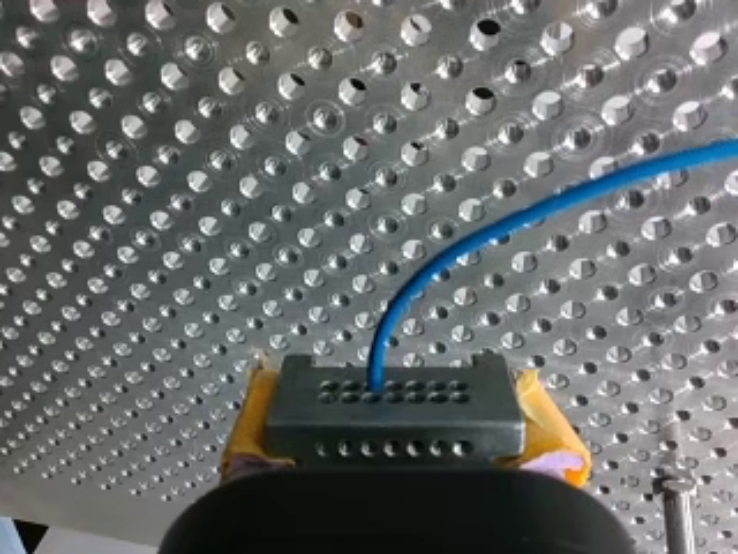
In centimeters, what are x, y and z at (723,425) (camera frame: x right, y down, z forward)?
(14.3, 6.0, 27.7)

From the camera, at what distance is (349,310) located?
11.11 inches

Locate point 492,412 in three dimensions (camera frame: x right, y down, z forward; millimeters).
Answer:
(20, 22, 112)

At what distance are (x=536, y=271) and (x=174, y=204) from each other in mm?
138

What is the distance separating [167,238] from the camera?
28.0 centimetres

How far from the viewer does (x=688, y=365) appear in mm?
261

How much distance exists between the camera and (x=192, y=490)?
40.7 cm

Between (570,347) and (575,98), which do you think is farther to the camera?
(570,347)

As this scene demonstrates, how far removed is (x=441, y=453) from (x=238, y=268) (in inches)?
7.22

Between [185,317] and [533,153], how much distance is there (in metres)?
0.169

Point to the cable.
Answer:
(533, 208)

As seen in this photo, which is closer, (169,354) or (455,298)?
(455,298)

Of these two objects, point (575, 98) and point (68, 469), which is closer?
point (575, 98)

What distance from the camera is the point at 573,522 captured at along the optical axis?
7.5 cm

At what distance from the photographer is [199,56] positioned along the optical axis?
0.738ft

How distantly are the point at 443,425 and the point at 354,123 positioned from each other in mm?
140

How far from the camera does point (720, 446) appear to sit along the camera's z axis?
0.286m

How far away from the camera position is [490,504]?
76mm
